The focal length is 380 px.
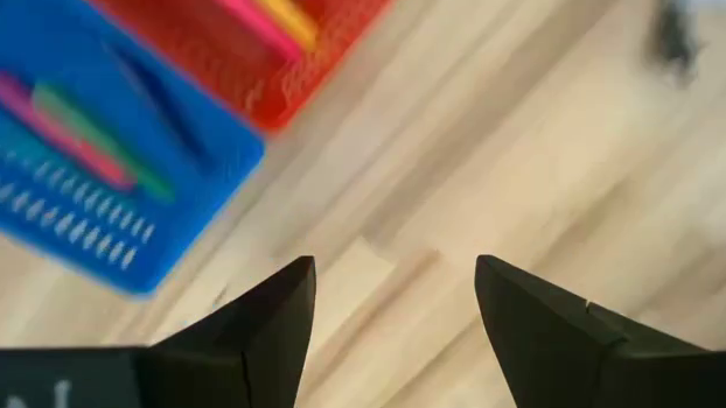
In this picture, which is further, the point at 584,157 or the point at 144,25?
the point at 584,157

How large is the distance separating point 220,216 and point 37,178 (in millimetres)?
96

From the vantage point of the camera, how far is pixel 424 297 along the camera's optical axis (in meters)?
0.305

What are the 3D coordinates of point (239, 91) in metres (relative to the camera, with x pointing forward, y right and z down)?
(0.183, -0.059, -0.054)

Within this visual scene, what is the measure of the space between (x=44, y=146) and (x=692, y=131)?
1.417ft

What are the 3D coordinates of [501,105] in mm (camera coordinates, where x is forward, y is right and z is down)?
(252, 92, -66)

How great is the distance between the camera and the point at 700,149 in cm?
28.9

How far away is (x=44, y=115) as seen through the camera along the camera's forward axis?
20.1 cm

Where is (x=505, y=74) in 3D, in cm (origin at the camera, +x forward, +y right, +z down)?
(24.4, 9.3, -8.4)

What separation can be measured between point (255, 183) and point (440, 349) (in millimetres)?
216

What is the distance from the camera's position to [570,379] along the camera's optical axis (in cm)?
6.6

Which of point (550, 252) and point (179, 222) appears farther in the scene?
point (550, 252)

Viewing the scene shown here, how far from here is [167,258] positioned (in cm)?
19.7

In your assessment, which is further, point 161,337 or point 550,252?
point 550,252

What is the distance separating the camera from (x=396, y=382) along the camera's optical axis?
1.117ft

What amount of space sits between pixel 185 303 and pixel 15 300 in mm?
107

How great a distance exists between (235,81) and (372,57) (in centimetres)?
8.6

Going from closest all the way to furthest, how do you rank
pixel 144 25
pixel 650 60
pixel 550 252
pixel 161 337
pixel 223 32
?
pixel 144 25 → pixel 223 32 → pixel 650 60 → pixel 161 337 → pixel 550 252

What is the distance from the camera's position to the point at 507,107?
0.253 m

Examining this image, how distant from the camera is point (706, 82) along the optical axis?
26.7 centimetres

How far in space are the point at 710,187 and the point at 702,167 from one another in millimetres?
23

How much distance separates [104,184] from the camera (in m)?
0.223

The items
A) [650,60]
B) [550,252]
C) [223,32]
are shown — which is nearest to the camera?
[223,32]
